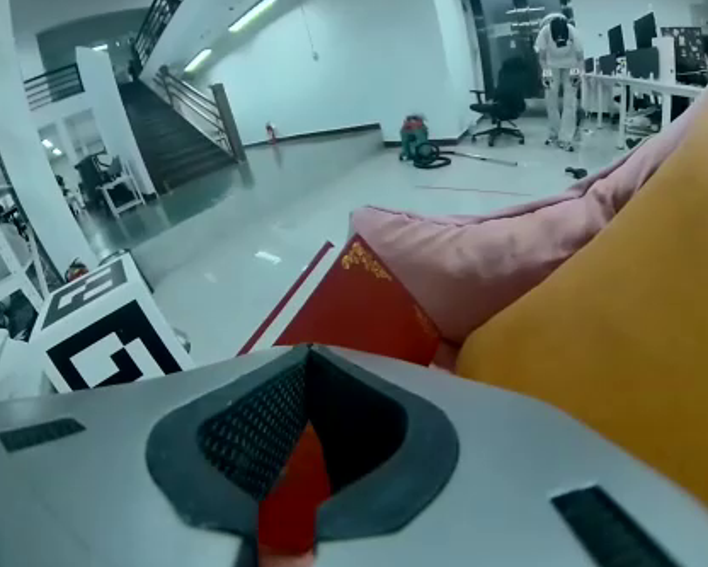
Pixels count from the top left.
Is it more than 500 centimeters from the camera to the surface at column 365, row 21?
Nope
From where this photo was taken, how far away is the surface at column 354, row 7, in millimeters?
1986 millimeters
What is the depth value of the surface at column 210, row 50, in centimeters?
310.1 centimeters
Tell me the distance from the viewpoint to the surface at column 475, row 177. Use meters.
1.866 meters
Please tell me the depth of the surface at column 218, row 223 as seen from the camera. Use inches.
69.8 inches
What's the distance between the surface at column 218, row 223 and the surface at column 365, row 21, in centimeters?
292.8 centimeters
